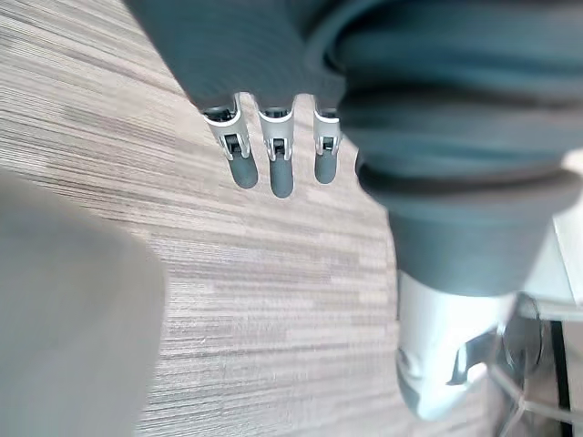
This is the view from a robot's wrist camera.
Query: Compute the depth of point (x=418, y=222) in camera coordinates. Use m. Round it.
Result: I'd estimate 0.07 m.
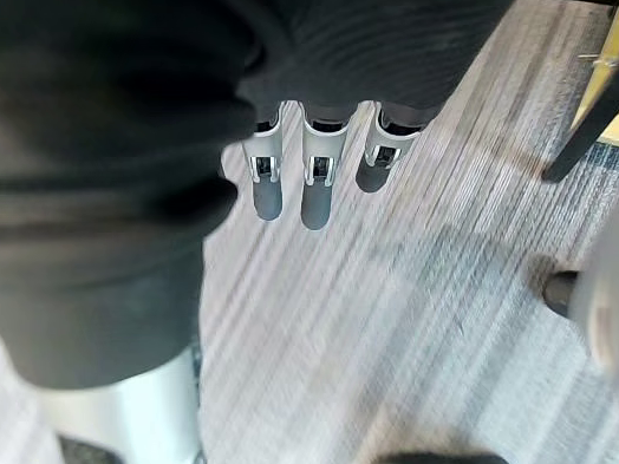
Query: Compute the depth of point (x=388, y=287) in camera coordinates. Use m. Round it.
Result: I'd estimate 0.56 m.
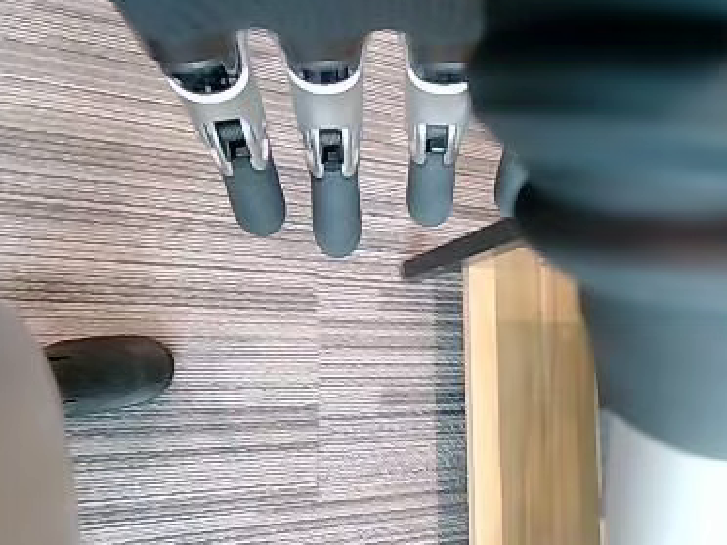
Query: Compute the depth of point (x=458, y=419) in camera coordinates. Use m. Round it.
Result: I'd estimate 0.66 m.
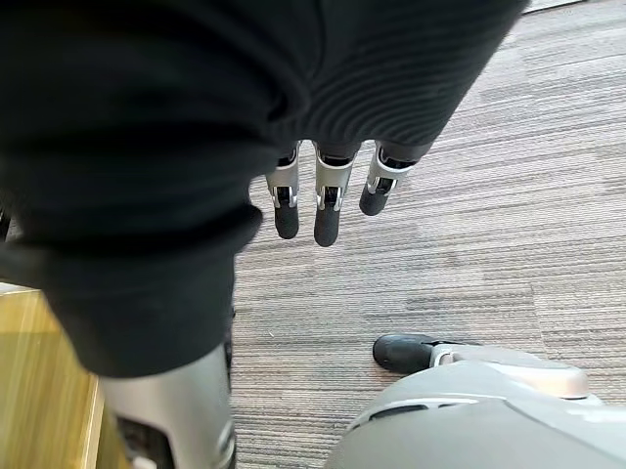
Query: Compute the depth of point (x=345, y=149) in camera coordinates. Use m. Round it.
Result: I'd estimate 0.11 m.
